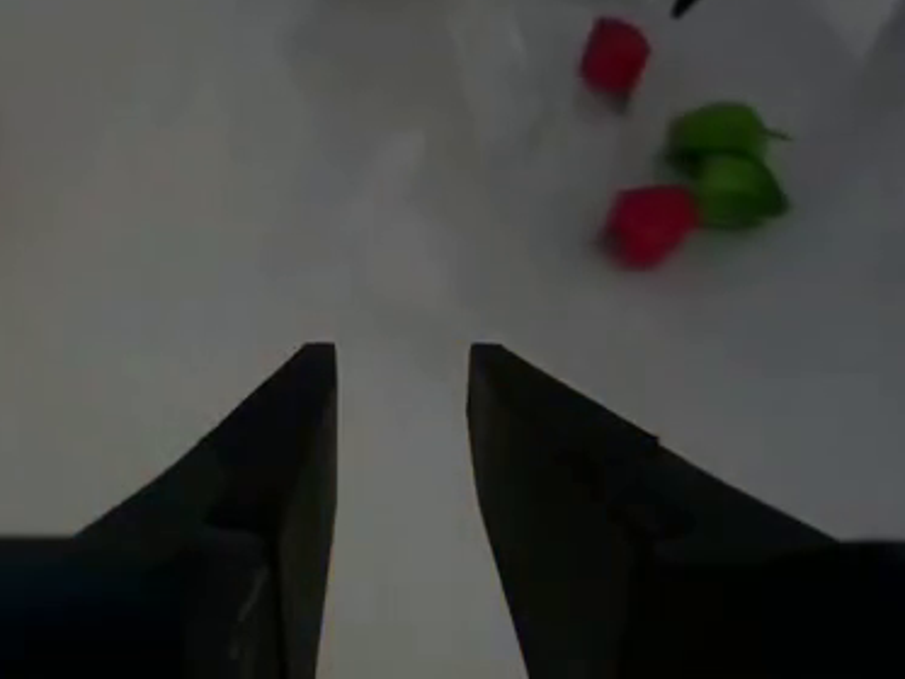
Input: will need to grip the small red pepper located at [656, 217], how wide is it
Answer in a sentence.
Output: A gripper closing on the small red pepper located at [656, 217] needs an opening of about 4 centimeters.
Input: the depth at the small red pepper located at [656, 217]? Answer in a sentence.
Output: The image puts the small red pepper located at [656, 217] at a depth of 29 centimeters.
